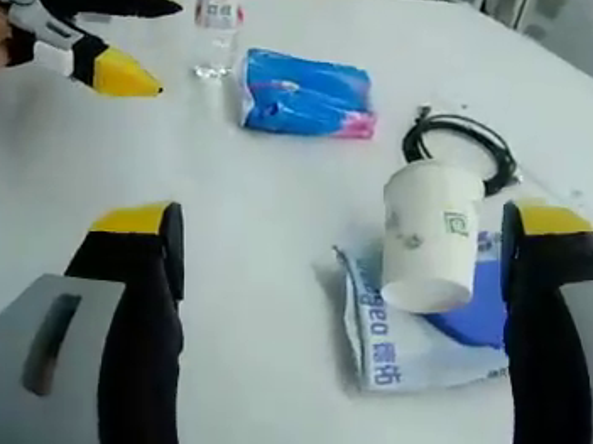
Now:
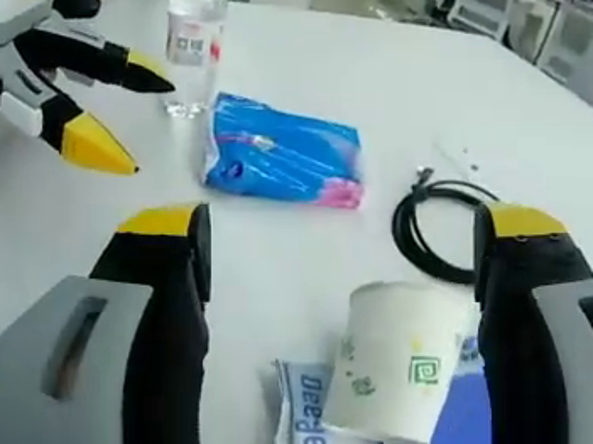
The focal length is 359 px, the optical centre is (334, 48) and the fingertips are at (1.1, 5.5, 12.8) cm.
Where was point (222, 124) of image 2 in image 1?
[253, 73]
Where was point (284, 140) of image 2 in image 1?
[307, 83]
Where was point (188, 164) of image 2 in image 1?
[224, 113]
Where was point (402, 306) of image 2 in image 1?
[433, 178]
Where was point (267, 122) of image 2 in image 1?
[291, 69]
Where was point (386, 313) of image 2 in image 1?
[421, 183]
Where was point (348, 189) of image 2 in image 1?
[364, 121]
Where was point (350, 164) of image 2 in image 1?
[364, 98]
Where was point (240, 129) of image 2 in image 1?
[269, 77]
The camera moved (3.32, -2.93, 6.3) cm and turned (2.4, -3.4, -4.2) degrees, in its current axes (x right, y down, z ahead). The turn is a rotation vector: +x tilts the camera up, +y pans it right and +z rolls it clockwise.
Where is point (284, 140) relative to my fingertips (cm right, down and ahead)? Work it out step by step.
Match in image 1: (307, 83)
Lens distortion: too large to triangulate
Depth ≈ 29.2 cm
Right of the camera ≈ -4.2 cm
Down from the camera ≈ 7.7 cm
From the fingertips = (right, down, depth) - fingertips = (-4.2, 7.7, 29.2) - (1.1, 5.5, 12.8) = (-5.3, 2.2, 16.4) cm
Between the fingers? no
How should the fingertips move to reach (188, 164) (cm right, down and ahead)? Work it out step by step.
Match in image 1: (224, 113)
Lens distortion: too large to triangulate
Depth ≈ 28.6 cm
Right of the camera ≈ -12.9 cm
Down from the camera ≈ 10.2 cm
From the fingertips = (right, down, depth) - fingertips = (-12.9, 10.2, 28.6) - (1.1, 5.5, 12.8) = (-14.0, 4.7, 15.8) cm
Between the fingers? no
